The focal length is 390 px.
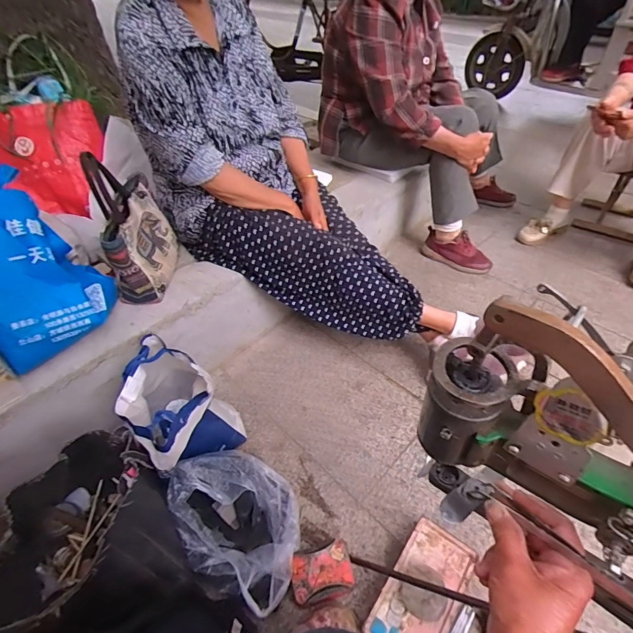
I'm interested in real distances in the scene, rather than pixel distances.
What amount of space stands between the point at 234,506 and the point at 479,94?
4.987 ft

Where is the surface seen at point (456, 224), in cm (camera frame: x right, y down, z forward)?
(49.9, -33.0, 137.8)

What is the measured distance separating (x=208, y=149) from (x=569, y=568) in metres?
0.934

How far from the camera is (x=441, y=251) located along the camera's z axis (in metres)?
1.422

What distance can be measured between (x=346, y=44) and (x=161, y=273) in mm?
868

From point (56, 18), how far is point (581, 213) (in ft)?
6.518

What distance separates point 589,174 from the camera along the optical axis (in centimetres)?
136.4

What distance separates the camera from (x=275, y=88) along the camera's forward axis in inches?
39.76

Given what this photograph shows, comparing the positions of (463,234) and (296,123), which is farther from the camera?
(463,234)

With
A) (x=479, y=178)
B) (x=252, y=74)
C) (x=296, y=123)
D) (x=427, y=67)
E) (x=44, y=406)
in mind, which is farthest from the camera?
(x=479, y=178)

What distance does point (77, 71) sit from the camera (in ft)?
3.891

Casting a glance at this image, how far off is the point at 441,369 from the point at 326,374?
33.63 inches

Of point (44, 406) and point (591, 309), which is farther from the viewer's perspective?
point (591, 309)

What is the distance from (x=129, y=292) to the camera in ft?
3.205

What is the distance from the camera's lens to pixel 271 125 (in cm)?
99.9

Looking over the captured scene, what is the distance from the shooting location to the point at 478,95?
1.379 metres

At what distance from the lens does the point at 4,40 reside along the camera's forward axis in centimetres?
102.2

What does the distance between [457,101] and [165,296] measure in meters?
1.183

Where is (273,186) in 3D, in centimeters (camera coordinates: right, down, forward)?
(-11.3, -34.4, 102.3)

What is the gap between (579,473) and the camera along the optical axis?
264 mm

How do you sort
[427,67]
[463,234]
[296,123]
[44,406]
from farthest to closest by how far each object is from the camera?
[463,234] > [427,67] > [296,123] > [44,406]

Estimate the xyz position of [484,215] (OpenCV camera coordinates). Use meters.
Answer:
(0.756, -0.453, 1.732)

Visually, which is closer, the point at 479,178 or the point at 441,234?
the point at 441,234
